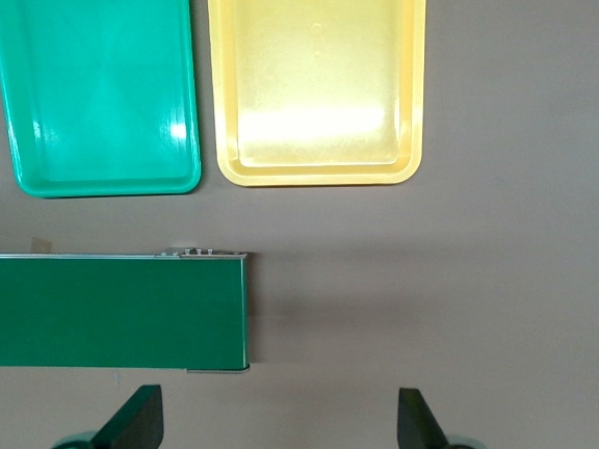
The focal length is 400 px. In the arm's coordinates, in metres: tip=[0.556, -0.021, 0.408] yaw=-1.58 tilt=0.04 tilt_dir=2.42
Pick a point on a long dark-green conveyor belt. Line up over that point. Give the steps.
Long dark-green conveyor belt: at (110, 309)
Where the gripper would land: (308, 250)
Error right in the picture ≈ -0.255 m
Error up in the picture ≈ -0.064 m
Picture right, in the arm's axes = (cos(yaw), sin(yaw)) = (cos(-1.58), sin(-1.58)) = (-0.009, -1.000)
Picture up, in the arm's axes = (-sin(yaw), cos(yaw)) = (1.000, -0.009)
Move = error right × picture right + error up × picture up = -0.255 × (-0.009, -1.000) + (-0.064) × (1.000, -0.009) = (-0.062, 0.256) m
New position = tip + move = (0.556, -0.021) + (-0.062, 0.256) = (0.494, 0.235) m
Distance to move = √((-0.062)² + 0.256²) = 0.263 m
Lined up before the move (within 0.02 m)? 0.263 ≥ 0.02, so no
